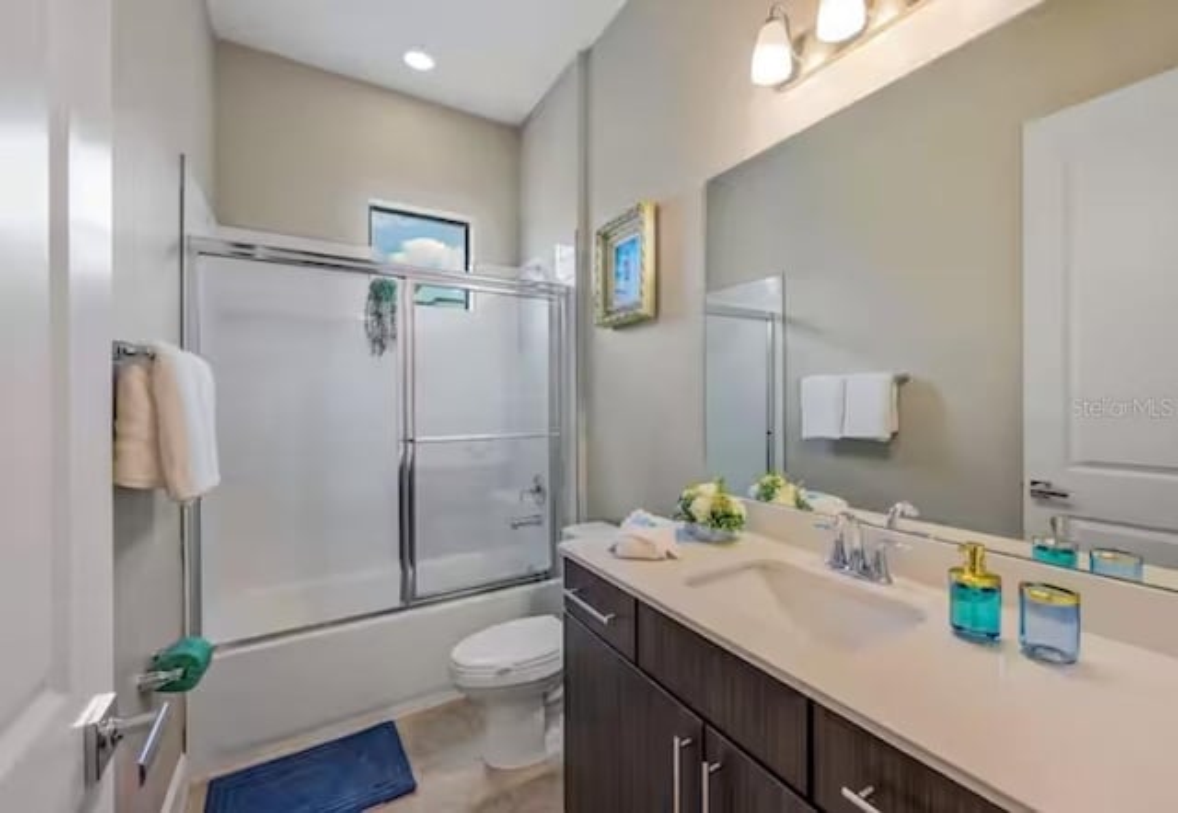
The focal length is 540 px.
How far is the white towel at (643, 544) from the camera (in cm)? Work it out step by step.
Endpoints: (611, 545), (676, 546)
Actual size ≈ 17.5 cm
Size in pixels = √((676 - 611)² + (546 - 545)²) = 65 px
Depth = focal length × actual size / size in pixels = 540 × 17.5 / 65 = 145.4 cm
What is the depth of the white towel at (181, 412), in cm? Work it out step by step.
Endpoints: (178, 346), (187, 500)
Actual size ≈ 35.5 cm
Size in pixels = √((187 - 178)² + (500 - 346)²) = 154 px
Depth = focal length × actual size / size in pixels = 540 × 35.5 / 154 = 124.5 cm
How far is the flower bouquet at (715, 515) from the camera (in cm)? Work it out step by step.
Endpoints: (677, 511), (746, 511)
Actual size ≈ 20.5 cm
Size in pixels = 746 - 677 = 69 px
Depth = focal length × actual size / size in pixels = 540 × 20.5 / 69 = 160.4 cm
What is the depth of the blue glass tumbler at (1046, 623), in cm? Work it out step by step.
Endpoints: (1050, 583), (1050, 662)
Actual size ≈ 12.5 cm
Size in pixels = 662 - 583 = 79 px
Depth = focal length × actual size / size in pixels = 540 × 12.5 / 79 = 85.4 cm
